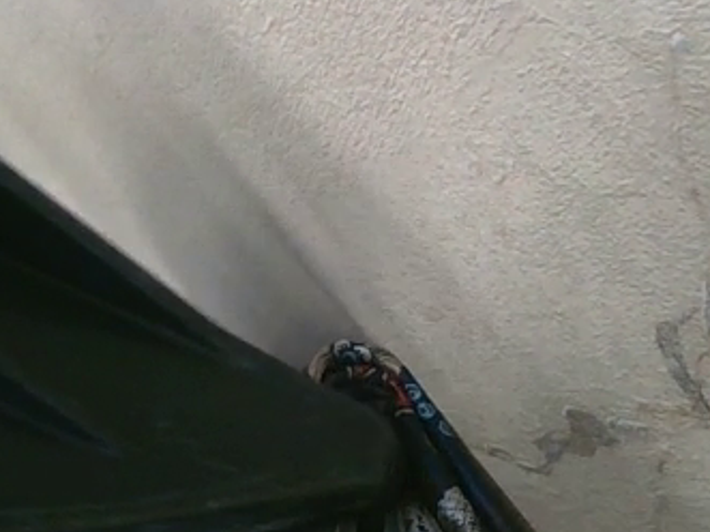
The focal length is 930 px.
In this image, the depth of the spot at column 1, row 18 is roughly 23cm.
The vector from the spot at column 63, row 33 to the spot at column 314, row 397 has a length of 12cm.
The range from the camera to the spot at column 256, row 515 is 12cm.
In camera coordinates, the spot at column 457, row 359 has a depth of 14cm.
In camera coordinates, the spot at column 314, row 397 has a depth of 13cm.
